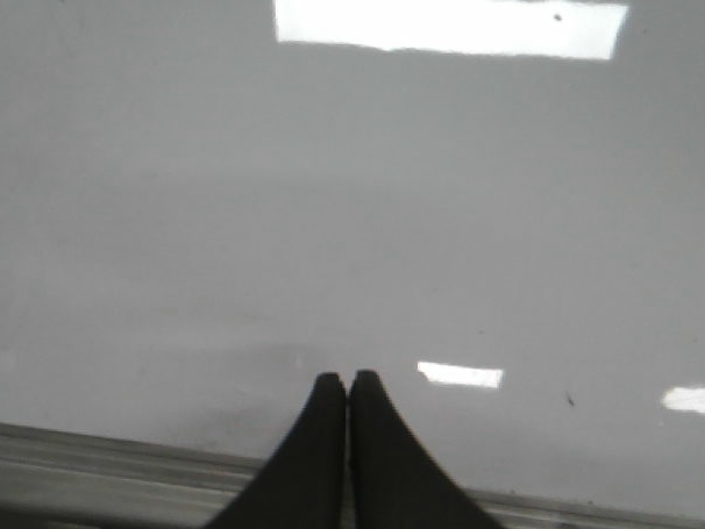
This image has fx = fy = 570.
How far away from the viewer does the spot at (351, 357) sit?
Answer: 15.3cm.
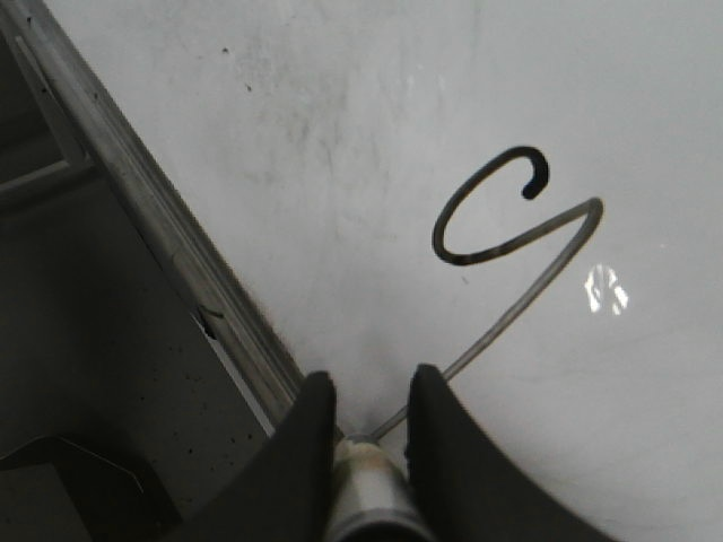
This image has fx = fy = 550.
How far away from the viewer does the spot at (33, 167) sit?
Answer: 118.3cm.
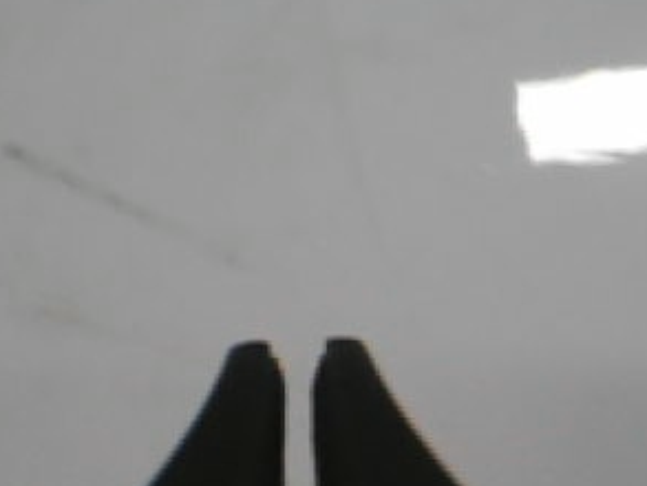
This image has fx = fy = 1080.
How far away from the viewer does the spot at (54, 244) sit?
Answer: 33.6cm.
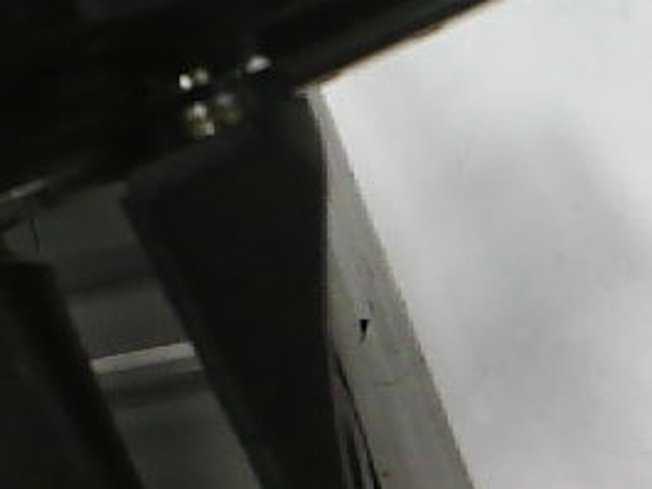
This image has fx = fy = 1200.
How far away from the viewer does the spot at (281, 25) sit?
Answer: 14.0cm.
